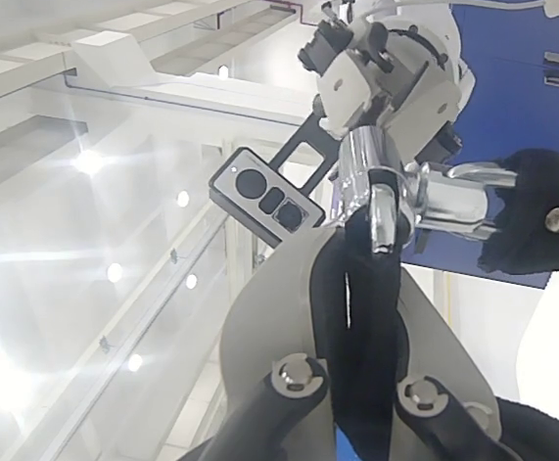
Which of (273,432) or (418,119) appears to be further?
(418,119)

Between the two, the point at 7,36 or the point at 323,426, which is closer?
the point at 323,426

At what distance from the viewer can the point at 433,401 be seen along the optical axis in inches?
3.06

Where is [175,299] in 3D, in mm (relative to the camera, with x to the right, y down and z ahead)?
(-1018, 767, 4813)

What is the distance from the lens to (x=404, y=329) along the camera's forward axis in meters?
0.100

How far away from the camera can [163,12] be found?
4.444 m

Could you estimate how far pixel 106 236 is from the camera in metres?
4.076

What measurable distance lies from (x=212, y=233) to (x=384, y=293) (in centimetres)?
506.4

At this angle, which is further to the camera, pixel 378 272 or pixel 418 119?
pixel 418 119

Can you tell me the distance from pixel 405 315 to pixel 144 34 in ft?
14.621

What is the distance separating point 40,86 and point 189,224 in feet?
6.067

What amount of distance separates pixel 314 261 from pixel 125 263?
4415 mm

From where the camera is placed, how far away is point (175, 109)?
3833mm

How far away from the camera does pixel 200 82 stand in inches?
155.74

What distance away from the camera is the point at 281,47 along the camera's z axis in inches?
223.38

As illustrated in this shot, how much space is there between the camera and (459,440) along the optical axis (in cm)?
6.9

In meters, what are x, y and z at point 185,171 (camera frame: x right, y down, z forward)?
(-0.888, -0.563, 4.839)

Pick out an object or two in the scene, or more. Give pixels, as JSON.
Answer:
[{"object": "short chrome barrel", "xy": [386, 189]}]
